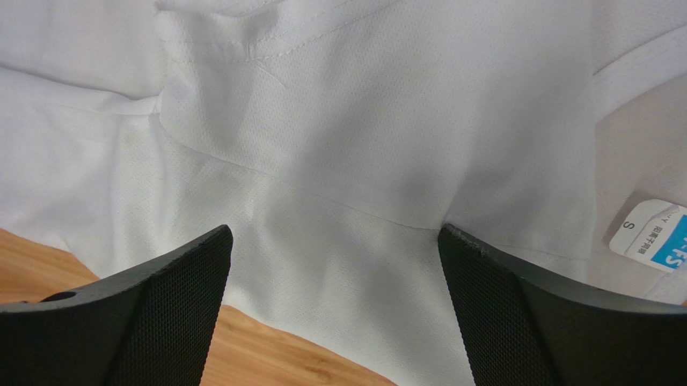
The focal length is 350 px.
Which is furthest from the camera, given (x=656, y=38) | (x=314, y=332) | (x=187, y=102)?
(x=314, y=332)

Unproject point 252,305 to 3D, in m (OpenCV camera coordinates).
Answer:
(-0.045, 0.059, 0.177)

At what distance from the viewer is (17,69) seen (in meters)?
0.179

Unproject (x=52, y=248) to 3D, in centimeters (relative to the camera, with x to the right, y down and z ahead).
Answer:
(-17.3, 3.4, 20.7)

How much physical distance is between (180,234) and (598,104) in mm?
194

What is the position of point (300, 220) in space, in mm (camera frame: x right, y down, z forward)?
(-18, 13, 161)

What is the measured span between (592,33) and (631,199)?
0.065 meters

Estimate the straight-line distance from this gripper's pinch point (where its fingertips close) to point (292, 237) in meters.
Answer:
0.026

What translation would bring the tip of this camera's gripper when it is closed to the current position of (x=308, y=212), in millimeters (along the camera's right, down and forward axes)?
(-13, -8, 11)

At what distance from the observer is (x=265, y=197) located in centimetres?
16.1

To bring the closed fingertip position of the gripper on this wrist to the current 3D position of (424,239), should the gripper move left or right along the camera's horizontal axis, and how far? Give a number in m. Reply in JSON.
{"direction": "right", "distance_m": 0.039}

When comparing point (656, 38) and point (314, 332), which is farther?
point (314, 332)

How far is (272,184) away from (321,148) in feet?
0.095

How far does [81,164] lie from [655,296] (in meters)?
0.278

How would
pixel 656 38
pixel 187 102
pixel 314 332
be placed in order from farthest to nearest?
pixel 314 332 > pixel 187 102 > pixel 656 38

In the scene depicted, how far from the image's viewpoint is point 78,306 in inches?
2.61

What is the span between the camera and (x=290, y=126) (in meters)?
0.148

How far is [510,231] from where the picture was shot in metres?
0.145

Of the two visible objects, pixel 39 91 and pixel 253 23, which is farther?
pixel 39 91

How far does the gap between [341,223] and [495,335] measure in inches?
3.12

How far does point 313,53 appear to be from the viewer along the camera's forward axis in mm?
139

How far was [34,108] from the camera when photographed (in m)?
0.183

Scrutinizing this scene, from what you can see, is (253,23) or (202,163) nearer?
(253,23)

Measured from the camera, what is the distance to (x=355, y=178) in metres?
0.151

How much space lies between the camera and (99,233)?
0.196 m

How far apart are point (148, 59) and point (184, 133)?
1.55 inches

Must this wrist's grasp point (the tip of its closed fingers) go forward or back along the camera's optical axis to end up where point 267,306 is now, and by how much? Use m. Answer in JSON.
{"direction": "forward", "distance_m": 0.026}
